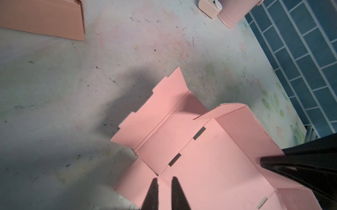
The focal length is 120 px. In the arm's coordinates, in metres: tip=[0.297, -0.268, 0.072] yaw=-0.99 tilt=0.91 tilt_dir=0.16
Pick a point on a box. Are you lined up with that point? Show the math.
Box: pixel (210, 154)
Spot straight below the gripper: (141, 175)
Error right in the image ≈ 0.099 m
Error up in the image ≈ 0.023 m
Image right, in the arm's axes = (cos(yaw), sin(yaw)) = (cos(-0.99), sin(-0.99)) = (0.549, -0.836)
Image up, in the arm's axes = (-sin(yaw), cos(yaw)) = (0.836, 0.549)
Move = error right × image right + error up × image up = 0.099 × (0.549, -0.836) + 0.023 × (0.836, 0.549) = (0.074, -0.070) m
New position = tip + move = (0.297, -0.268) + (0.074, -0.070) = (0.371, -0.338) m
Length of the move = √(0.074² + (-0.070)²) = 0.102 m
Lined up (within 0.02 m)? 0.102 ≥ 0.02, so no
